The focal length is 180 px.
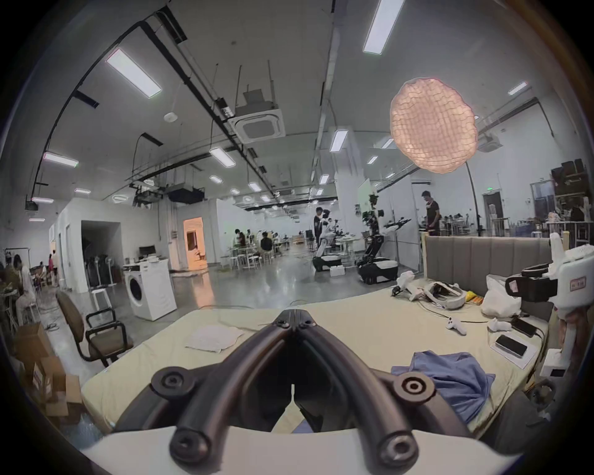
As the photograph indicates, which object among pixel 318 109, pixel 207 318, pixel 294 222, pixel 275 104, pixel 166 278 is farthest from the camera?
pixel 294 222

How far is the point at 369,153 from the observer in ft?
23.527

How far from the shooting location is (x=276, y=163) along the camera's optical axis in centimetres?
817.0

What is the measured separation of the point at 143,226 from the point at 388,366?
330.42 inches

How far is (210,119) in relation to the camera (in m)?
4.444

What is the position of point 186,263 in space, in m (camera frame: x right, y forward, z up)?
(-4.829, 6.642, -1.104)

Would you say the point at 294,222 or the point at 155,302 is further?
the point at 294,222

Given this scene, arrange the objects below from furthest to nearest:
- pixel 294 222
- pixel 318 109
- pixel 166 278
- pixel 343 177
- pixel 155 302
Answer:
1. pixel 294 222
2. pixel 343 177
3. pixel 318 109
4. pixel 166 278
5. pixel 155 302

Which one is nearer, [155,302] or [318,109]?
[155,302]

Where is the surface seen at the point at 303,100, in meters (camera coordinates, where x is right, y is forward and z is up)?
(0.210, 4.450, 4.372)

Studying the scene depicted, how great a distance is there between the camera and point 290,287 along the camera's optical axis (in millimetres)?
3359

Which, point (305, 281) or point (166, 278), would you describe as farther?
point (305, 281)

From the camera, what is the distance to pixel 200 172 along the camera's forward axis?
6.940 meters

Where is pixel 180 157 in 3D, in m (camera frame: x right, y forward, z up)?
(-5.005, 5.921, 3.468)

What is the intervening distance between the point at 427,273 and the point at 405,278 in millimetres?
430

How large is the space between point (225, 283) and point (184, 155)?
577.6cm

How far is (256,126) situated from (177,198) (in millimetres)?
5171

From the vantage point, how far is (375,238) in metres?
2.859

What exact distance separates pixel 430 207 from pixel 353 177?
11.009ft

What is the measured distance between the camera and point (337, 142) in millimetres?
4384

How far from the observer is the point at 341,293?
8.592 ft

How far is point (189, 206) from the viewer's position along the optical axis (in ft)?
22.388

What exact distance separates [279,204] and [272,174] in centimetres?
180.7
